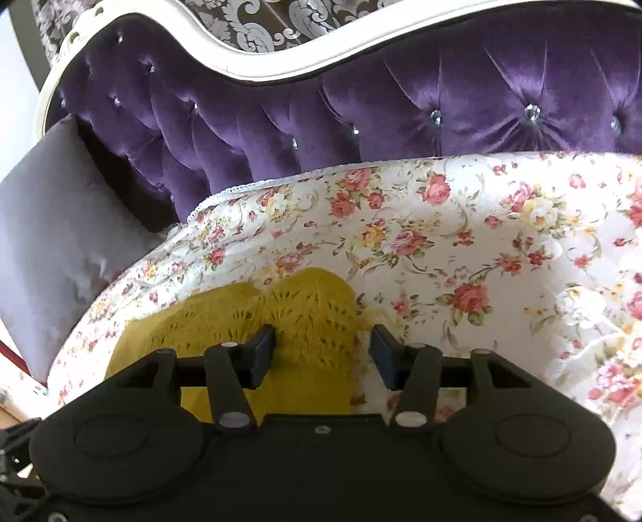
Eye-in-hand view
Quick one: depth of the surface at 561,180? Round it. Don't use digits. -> seventeen centimetres
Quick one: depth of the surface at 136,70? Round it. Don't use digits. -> thirty-nine centimetres
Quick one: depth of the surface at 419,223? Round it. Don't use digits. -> twenty-three centimetres
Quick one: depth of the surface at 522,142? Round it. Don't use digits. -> twenty-two centimetres
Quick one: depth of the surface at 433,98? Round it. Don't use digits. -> twenty-five centimetres
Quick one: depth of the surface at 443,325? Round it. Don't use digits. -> fifteen centimetres
